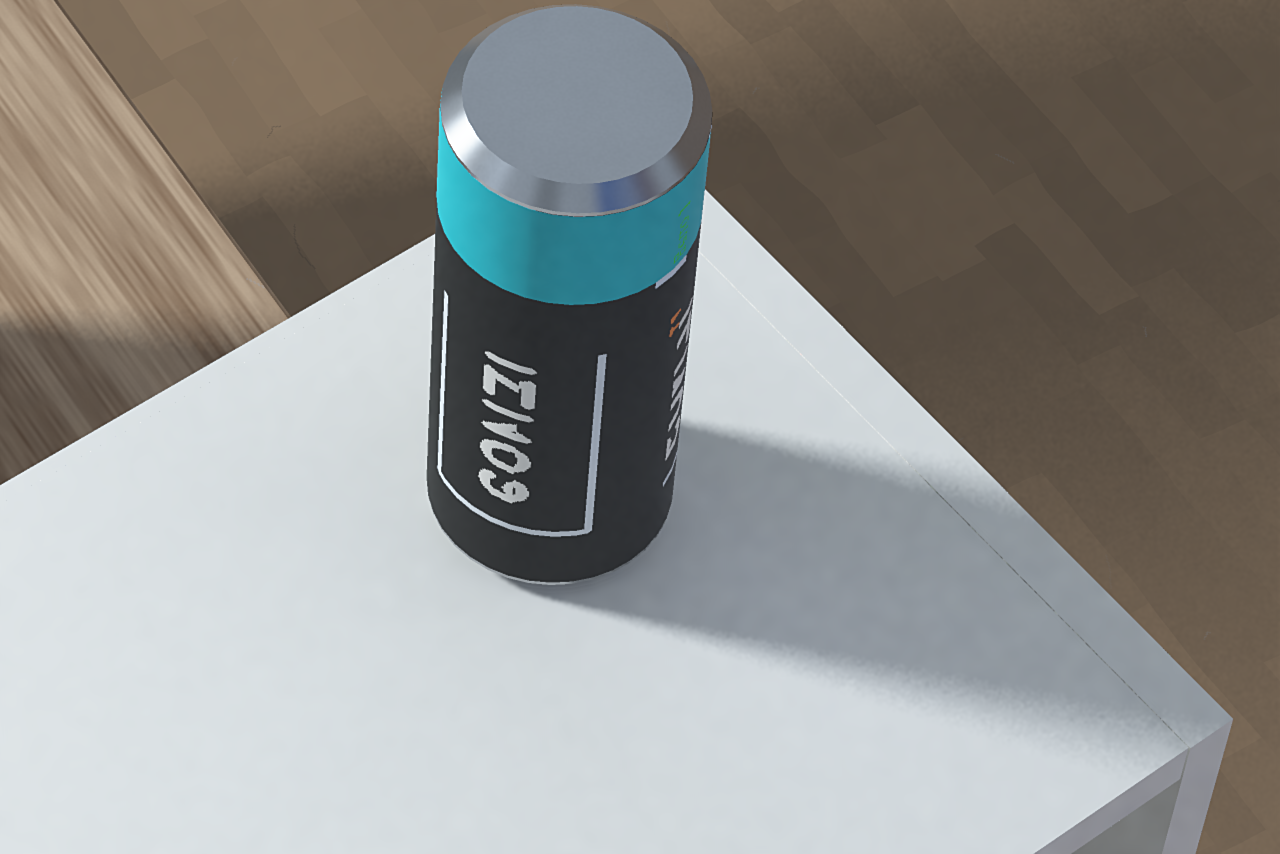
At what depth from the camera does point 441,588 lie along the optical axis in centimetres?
105.2

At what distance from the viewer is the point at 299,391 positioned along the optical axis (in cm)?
108.0

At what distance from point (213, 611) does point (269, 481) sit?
0.117 ft

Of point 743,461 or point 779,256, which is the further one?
point 779,256

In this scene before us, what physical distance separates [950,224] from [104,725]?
1.406m

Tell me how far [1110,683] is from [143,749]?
0.204m

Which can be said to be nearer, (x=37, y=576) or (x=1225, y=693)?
(x=37, y=576)

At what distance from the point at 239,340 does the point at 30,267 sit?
0.239 feet

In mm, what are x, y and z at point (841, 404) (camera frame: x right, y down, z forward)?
(44, -5, 1087)

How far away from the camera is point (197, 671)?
1036mm

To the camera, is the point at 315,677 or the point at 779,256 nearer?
the point at 315,677

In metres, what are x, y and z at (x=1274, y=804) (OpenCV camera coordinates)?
(0.284, 0.169, 2.212)

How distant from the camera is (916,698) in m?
1.042

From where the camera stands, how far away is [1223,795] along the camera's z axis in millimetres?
2214

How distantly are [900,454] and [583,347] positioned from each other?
0.394 feet

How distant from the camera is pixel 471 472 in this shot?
1.027 m

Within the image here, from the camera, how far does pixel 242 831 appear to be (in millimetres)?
1013

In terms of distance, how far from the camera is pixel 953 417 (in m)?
2.330

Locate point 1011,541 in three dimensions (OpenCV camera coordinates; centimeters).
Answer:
(8.0, 2.5, 106.7)

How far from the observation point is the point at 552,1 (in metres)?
2.470

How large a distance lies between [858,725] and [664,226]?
0.436 feet
